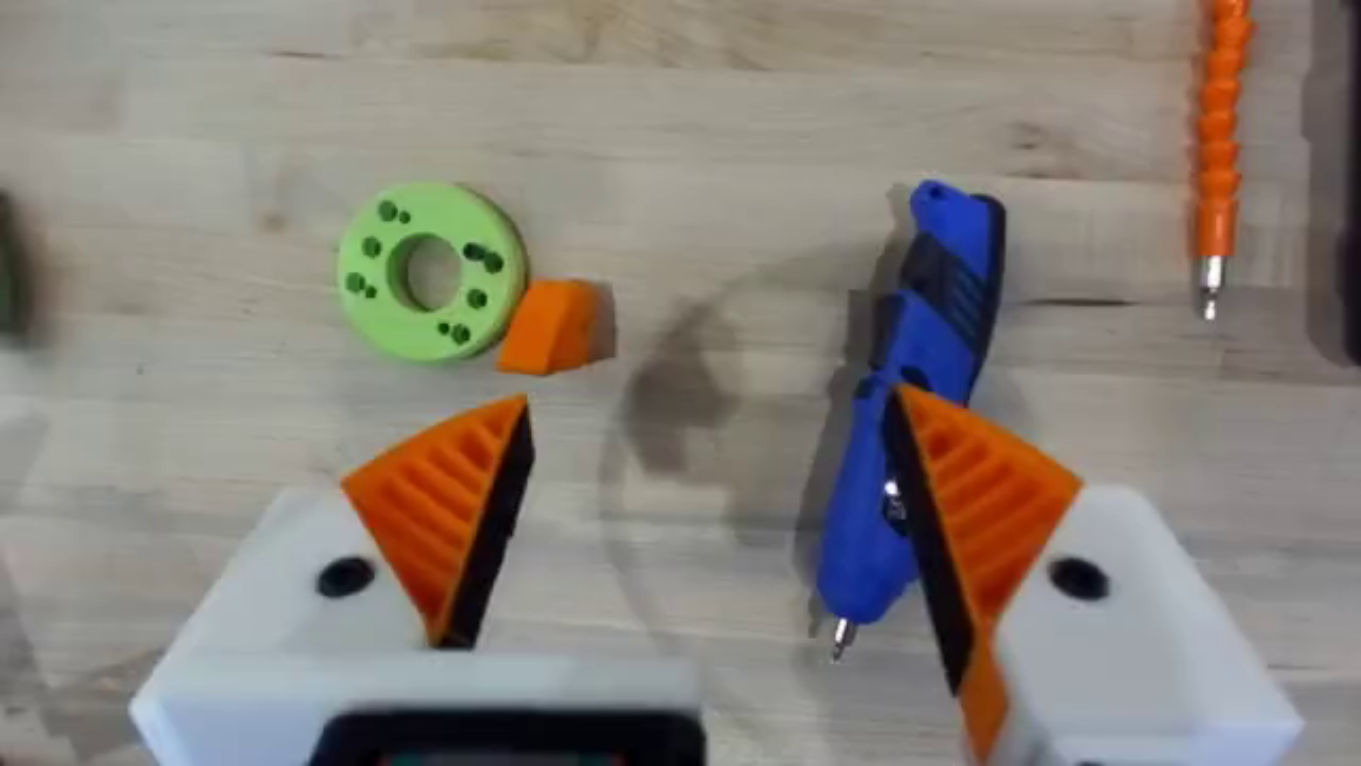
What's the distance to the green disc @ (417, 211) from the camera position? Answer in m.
around 0.373 m
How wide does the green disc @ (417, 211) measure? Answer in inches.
around 3.6 in
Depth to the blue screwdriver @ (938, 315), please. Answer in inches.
around 13.5 in
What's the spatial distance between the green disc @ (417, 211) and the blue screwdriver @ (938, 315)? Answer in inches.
around 9.7 in
